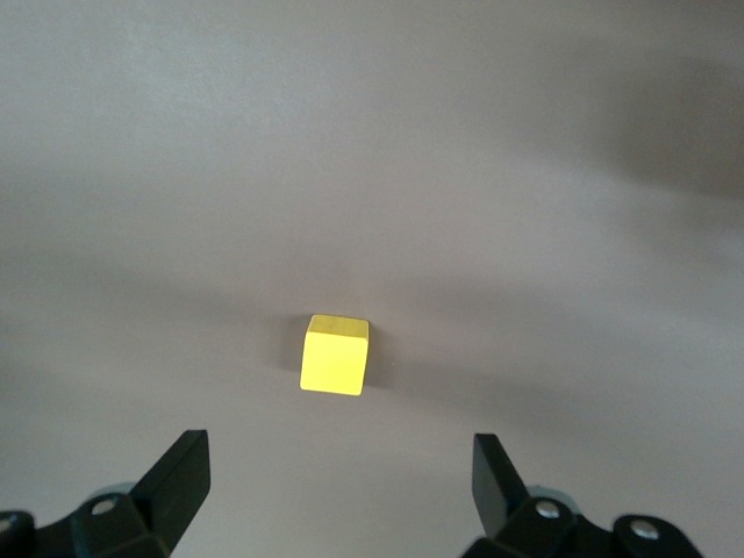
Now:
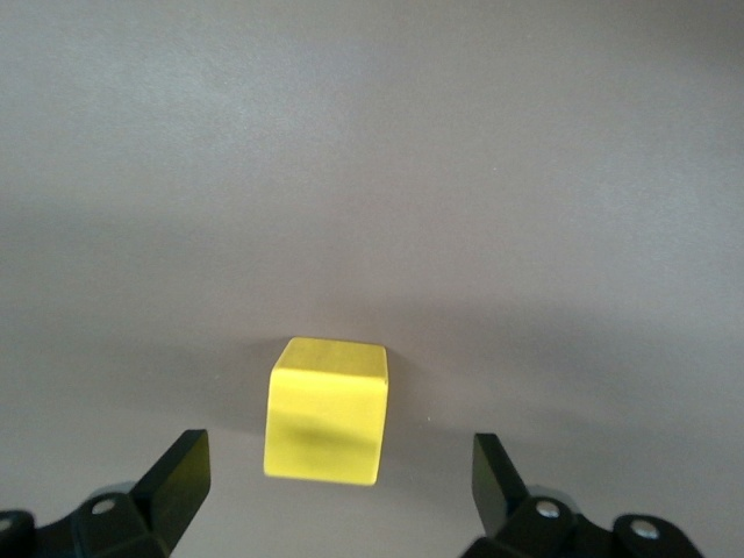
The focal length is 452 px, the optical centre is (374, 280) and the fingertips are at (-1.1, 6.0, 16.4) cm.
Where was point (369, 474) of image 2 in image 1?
[356, 390]
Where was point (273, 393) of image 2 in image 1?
[307, 345]
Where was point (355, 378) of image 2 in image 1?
[351, 338]
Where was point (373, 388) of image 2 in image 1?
[361, 343]
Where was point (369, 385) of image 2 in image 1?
[359, 342]
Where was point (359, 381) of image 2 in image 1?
[354, 340]
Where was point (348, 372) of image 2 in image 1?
[347, 335]
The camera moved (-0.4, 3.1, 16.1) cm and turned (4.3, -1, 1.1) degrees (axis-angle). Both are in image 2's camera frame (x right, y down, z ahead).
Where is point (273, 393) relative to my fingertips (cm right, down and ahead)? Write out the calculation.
In image 1: (307, 345)
Lens distortion: small
Without the rotation = (307, 345) rotated by (-4.3, 1, -1.1) degrees = (316, 381)
Shift in x = 316 − 273 = 43 px
Pixels from centre = 316 − 374 = -58 px
Depth = (focal length × move right − pixels from centre × move ahead) ÷ shift = (452 × (-0.4) − (-58) × 16.1) ÷ 43 = (-180.8 − (-933.8)) ÷ 43 = 753 ÷ 43 = 17.5 cm
Right of the camera = (x − centre x) × depth ÷ focal length = (273 − 374) × 17.5 ÷ 452 = -3.9 cm
Down from the camera = (y − centre y) × depth ÷ focal length = (393 − 280) × 17.5 ÷ 452 = 4.4 cm
From the fingertips = (right, down, depth) − fingertips = (-3.9, 4.4, 17.5) − (-1.1, 6.0, 16.4) = (-2.8, -1.6, 1.1) cm
Would closing now pinch that exact spot? maybe
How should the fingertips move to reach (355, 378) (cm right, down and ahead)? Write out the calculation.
In image 1: (351, 338)
Lens distortion: small
Without the rotation = (351, 338) rotated by (-4.3, 1, -1.1) degrees = (360, 373)
Shift in x = 360 − 355 = 5 px, too small to triangulate
Depth ≈ 18.7 cm
Right of the camera = (x − centre x) × depth ÷ focal length = (355 − 374) × 18.7 ÷ 452 = -0.8 cm
Down from the camera = (y − centre y) × depth ÷ focal length = (378 − 280) × 18.7 ÷ 452 = 4.1 cm
From the fingertips = (right, down, depth) − fingertips = (-0.8, 4.1, 18.7) − (-1.1, 6.0, 16.4) = (0.3, -1.9, 2.3) cm
Would closing now pinch that exact spot? no
